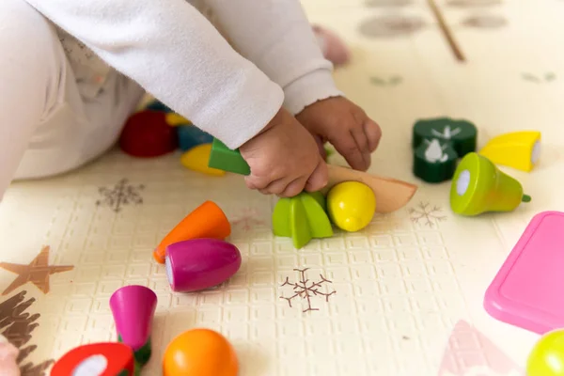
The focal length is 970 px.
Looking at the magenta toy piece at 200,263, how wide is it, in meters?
0.034 meters.
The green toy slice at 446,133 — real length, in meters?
0.052 meters.
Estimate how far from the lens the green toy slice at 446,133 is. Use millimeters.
793 millimeters.
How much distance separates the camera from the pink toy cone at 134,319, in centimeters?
62.0 centimeters.
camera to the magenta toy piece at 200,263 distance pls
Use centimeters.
65.1 centimeters.
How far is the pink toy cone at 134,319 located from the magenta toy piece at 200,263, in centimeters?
6.0 centimeters.
